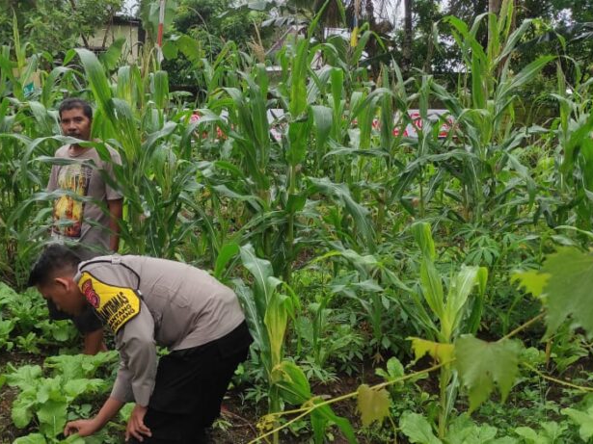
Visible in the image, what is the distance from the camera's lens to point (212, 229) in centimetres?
351

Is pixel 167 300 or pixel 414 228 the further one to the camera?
pixel 414 228

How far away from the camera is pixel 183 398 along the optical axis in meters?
2.64

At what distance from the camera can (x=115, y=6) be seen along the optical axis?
46.2 feet

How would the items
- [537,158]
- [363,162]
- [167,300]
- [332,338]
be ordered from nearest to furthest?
1. [167,300]
2. [332,338]
3. [363,162]
4. [537,158]

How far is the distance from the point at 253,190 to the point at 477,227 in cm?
129

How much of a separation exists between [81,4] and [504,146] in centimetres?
1166

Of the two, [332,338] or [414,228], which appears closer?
[414,228]

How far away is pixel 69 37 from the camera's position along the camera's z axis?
42.4ft

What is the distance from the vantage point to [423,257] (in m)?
2.86

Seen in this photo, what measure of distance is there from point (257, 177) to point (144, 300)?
1188 millimetres

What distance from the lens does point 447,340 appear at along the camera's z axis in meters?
2.76

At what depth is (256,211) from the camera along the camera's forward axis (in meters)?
3.55

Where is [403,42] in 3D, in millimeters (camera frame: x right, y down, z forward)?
(2450, -4126, 16470)

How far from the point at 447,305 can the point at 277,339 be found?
665 mm

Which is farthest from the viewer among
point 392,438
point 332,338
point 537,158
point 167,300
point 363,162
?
point 537,158

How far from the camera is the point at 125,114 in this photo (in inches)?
134

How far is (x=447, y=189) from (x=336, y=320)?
155cm

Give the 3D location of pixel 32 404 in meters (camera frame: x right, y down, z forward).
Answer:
(-1.12, 0.78, 2.93)

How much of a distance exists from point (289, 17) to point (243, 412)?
1023 centimetres

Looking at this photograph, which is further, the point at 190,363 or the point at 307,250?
the point at 307,250

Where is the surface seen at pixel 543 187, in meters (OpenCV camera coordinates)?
(1.47, -0.21, 4.35)

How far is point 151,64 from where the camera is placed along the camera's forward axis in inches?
205
